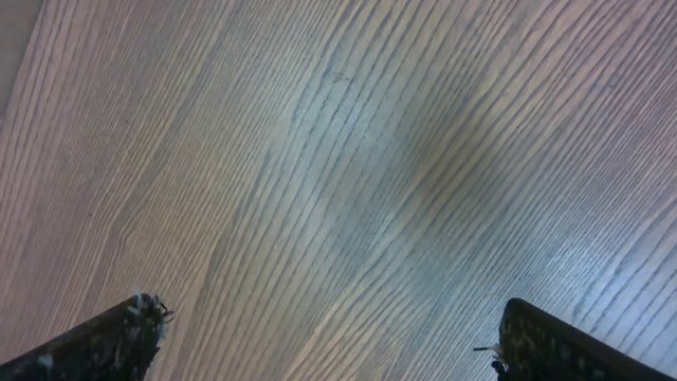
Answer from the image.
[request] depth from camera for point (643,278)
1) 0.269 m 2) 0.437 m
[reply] 1)
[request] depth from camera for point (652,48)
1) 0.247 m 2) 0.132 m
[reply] 1)
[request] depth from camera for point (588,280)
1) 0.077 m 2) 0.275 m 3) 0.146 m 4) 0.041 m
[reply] 2)
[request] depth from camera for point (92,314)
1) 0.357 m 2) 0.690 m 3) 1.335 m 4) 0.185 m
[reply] 1)
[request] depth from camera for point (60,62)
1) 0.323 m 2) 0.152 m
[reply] 1)
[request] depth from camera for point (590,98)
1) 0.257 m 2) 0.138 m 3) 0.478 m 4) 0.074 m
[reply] 1)
